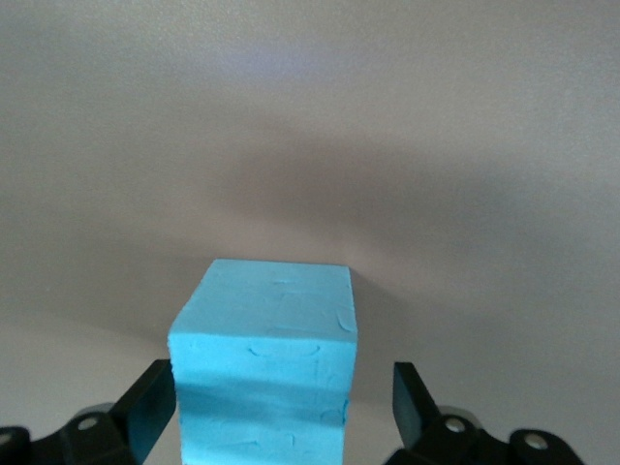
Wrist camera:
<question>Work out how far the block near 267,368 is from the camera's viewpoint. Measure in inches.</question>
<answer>Roughly 4.7 inches from the viewpoint.</answer>
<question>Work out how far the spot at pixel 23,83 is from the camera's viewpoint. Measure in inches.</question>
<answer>Roughly 5.8 inches from the viewpoint.</answer>
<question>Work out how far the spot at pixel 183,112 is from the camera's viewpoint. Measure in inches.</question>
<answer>Roughly 5.9 inches from the viewpoint.</answer>
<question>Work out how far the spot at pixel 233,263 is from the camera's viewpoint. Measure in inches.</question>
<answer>Roughly 6.7 inches from the viewpoint.</answer>
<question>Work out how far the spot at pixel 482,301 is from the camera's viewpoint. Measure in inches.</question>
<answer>Roughly 6.9 inches from the viewpoint.</answer>
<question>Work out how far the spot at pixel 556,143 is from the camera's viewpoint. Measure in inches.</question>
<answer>Roughly 5.9 inches from the viewpoint.</answer>
